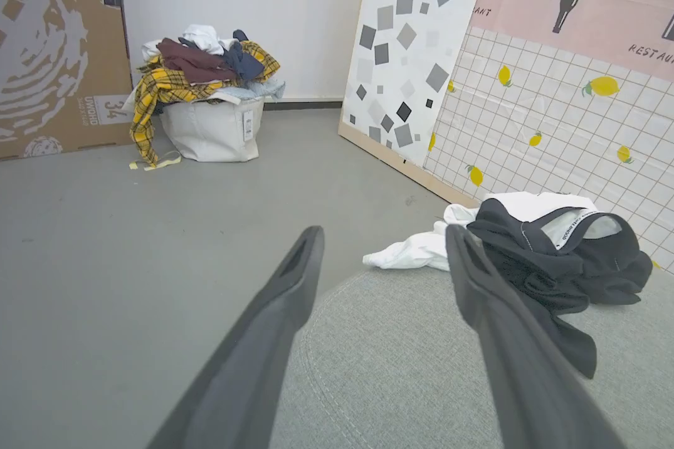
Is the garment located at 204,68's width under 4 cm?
No
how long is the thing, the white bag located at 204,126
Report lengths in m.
That's around 0.329 m.
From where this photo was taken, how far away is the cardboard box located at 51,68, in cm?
Looks like 90.3 cm.
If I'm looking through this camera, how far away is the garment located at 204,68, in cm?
Depth: 97.2 cm.
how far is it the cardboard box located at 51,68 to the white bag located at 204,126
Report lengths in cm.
That's roughly 46.4 cm.
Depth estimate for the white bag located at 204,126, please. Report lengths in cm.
About 108.7 cm from the camera.
